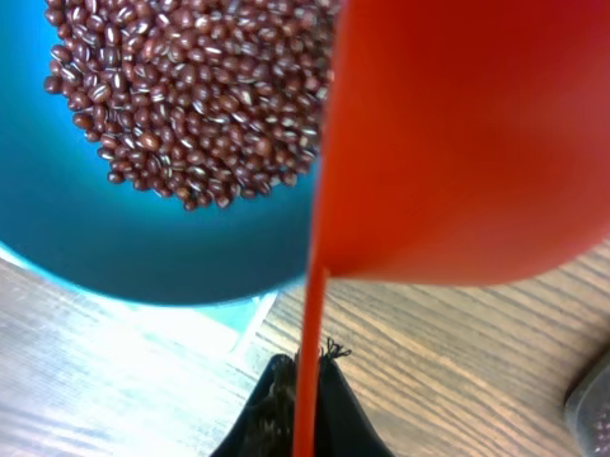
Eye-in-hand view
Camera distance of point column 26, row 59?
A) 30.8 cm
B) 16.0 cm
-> B)
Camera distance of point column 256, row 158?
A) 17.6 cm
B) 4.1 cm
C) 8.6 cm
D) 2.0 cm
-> A)
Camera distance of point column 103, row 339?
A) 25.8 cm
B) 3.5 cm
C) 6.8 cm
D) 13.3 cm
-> A)
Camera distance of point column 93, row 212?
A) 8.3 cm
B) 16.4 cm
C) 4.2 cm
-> B)
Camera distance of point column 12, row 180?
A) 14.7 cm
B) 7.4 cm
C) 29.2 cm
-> A)
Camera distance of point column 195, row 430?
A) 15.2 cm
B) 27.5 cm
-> B)
